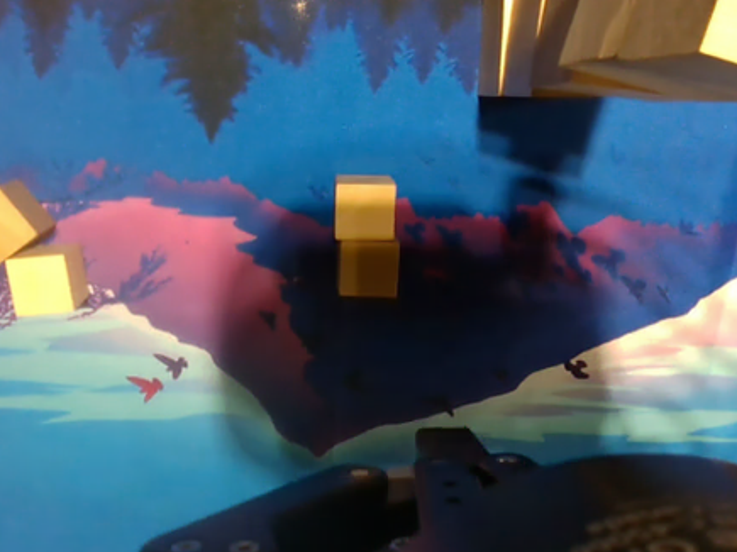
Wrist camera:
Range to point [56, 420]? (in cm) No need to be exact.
43 centimetres
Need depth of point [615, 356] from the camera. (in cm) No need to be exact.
45 centimetres
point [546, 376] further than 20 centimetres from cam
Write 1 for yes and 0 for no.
1
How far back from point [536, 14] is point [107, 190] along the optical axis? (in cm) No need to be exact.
9 centimetres
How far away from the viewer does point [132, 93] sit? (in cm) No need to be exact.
39 centimetres
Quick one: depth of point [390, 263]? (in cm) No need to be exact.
39 centimetres
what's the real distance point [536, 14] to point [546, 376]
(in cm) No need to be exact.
21 centimetres
